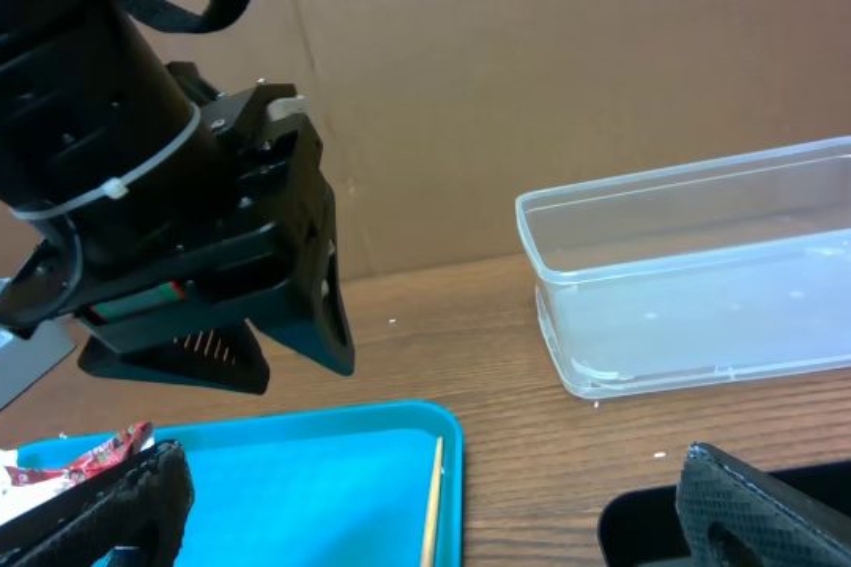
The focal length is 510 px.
Q1. How far does the TCP still need to travel forward to reach the level of the chopstick?
A) 7.7 inches B) 26.2 inches C) 14.2 inches D) 48.2 inches
A1. A

